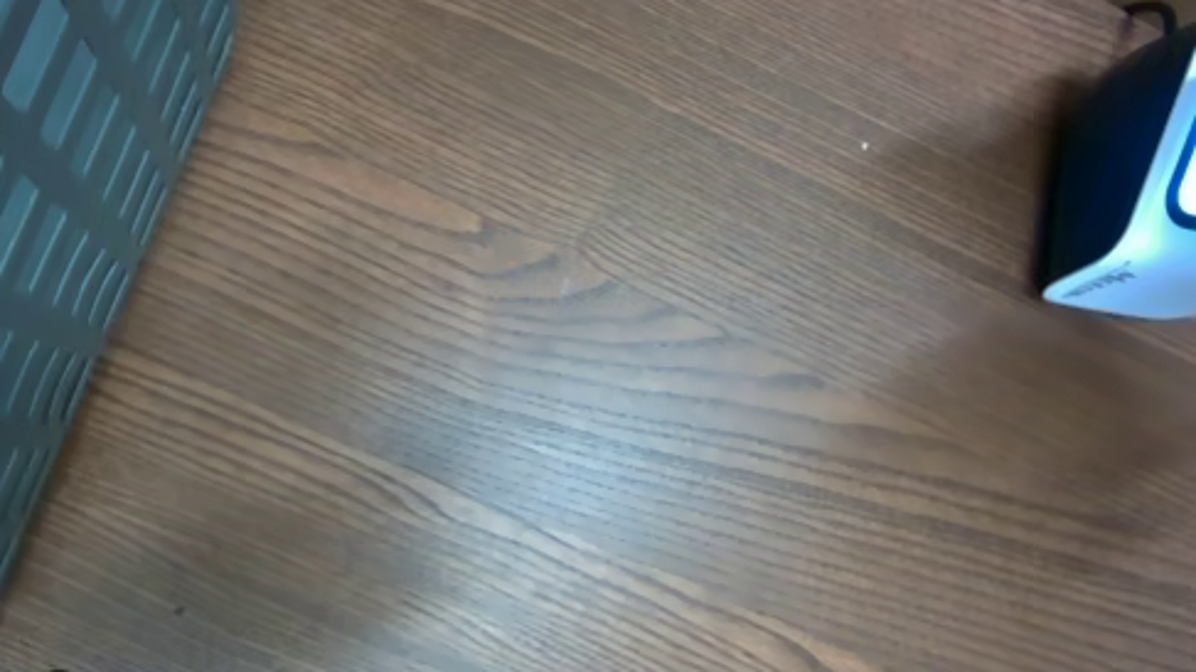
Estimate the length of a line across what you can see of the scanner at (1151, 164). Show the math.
Actual size ≈ 13.1 cm
Opposite edges: (1151, 43), (1151, 318)
Size in pixels = 318 - 43 = 275 px
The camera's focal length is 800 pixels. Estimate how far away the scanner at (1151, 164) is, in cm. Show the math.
Depth = focal length · actual size / size in pixels = 800 · 13.1 / 275 = 38.1 cm
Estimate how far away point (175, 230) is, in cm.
35.8
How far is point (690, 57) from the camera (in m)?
0.394
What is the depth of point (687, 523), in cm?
38.6
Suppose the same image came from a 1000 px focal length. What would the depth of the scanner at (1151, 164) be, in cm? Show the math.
Depth = focal length · actual size / size in pixels = 1000 · 13.1 / 275 = 47.6 cm
